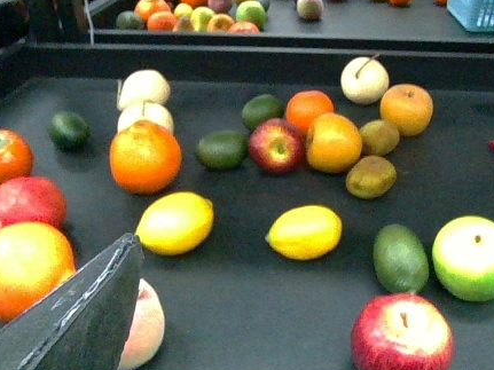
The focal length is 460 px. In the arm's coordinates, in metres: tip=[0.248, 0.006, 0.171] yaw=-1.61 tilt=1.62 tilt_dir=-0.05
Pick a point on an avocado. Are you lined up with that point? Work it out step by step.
Avocado: at (401, 256)
Where the gripper would land if lowered vertically: below the picture
Offset right in the picture ≈ 0.106 m
Offset up in the picture ≈ 0.298 m
Picture right, in the arm's axes = (cos(yaw), sin(yaw)) = (cos(-1.61), sin(-1.61)) = (-0.039, -0.999)
Picture up, in the arm's axes = (-sin(yaw), cos(yaw)) = (0.999, -0.039)
Move = offset right × picture right + offset up × picture up = 0.106 × (-0.039, -0.999) + 0.298 × (0.999, -0.039) = (0.294, -0.118) m
Target = tip + move = (0.248, 0.006) + (0.294, -0.118) = (0.542, -0.112) m
Distance to move = √(0.294² + (-0.118)²) = 0.317 m
Lined up (within 0.02 m)? 0.317 ≥ 0.02, so no
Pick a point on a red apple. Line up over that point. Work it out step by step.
Red apple: at (401, 344)
Where the gripper would land if lowered vertically: below the picture
Offset right in the picture ≈ 0.077 m
Offset up in the picture ≈ 0.172 m
Picture right, in the arm's axes = (cos(yaw), sin(yaw)) = (cos(-1.61), sin(-1.61)) = (-0.039, -0.999)
Picture up, in the arm's axes = (-sin(yaw), cos(yaw)) = (0.999, -0.039)
Move = offset right × picture right + offset up × picture up = 0.077 × (-0.039, -0.999) + 0.172 × (0.999, -0.039) = (0.169, -0.084) m
Target = tip + move = (0.248, 0.006) + (0.169, -0.084) = (0.417, -0.078) m
Distance to move = √(0.169² + (-0.084)²) = 0.189 m
Lined up already (within 0.02 m)? 0.189 ≥ 0.02, so no
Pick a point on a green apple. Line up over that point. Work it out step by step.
Green apple: at (472, 256)
Where the gripper would land if lowered vertically: below the picture
Offset right in the picture ≈ 0.174 m
Offset up in the picture ≈ 0.281 m
Picture right, in the arm's axes = (cos(yaw), sin(yaw)) = (cos(-1.61), sin(-1.61)) = (-0.039, -0.999)
Picture up, in the arm's axes = (-sin(yaw), cos(yaw)) = (0.999, -0.039)
Move = offset right × picture right + offset up × picture up = 0.174 × (-0.039, -0.999) + 0.281 × (0.999, -0.039) = (0.274, -0.185) m
Target = tip + move = (0.248, 0.006) + (0.274, -0.185) = (0.522, -0.179) m
Distance to move = √(0.274² + (-0.185)²) = 0.331 m
Lined up already (within 0.02 m)? 0.331 ≥ 0.02, so no
